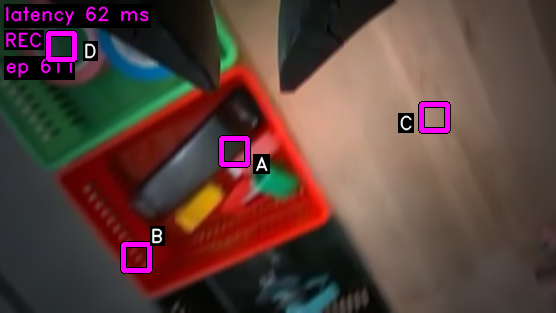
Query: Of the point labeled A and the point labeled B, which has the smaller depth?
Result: The point labeled A, by the look of it.
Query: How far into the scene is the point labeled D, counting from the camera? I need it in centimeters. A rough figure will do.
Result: Estimated at 26 centimeters.
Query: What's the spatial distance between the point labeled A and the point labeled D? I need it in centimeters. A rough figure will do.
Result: That's roughly 15 centimeters.
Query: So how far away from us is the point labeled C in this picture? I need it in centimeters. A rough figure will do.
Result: About 27 centimeters.
